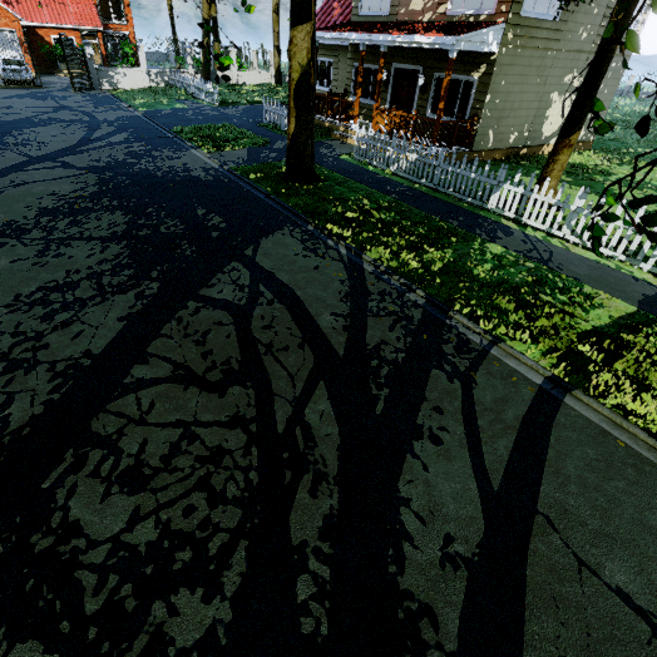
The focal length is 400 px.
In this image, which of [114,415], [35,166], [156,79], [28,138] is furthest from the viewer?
[156,79]

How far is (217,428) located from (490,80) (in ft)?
47.7

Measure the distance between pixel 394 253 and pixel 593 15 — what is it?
44.9 ft

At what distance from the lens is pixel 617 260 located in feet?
28.0

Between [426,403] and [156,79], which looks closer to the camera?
[426,403]

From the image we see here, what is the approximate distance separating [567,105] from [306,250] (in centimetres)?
1450

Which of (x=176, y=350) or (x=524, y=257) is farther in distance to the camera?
(x=524, y=257)

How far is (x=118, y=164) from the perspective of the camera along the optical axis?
1244 cm

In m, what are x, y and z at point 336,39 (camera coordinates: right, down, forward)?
(0.27, -11.16, 16.31)

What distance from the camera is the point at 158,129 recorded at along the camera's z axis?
57.6 feet

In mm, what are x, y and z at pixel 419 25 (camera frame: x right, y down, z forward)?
(3047, -10226, 14407)

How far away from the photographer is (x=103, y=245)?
7.70m

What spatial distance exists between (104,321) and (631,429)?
6.87 metres

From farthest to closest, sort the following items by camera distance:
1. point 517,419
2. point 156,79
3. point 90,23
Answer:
point 90,23, point 156,79, point 517,419

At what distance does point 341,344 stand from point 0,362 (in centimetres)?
431

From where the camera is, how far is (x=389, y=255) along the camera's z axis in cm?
817

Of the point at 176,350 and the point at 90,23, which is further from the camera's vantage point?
the point at 90,23

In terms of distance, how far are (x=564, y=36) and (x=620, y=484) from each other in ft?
53.3

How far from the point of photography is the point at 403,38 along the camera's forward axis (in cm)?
1360

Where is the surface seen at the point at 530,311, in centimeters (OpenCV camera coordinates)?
(319, -24, 651)

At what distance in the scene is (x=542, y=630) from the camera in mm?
2888

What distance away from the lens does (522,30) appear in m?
13.3

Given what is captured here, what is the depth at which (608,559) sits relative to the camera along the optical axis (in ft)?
11.1
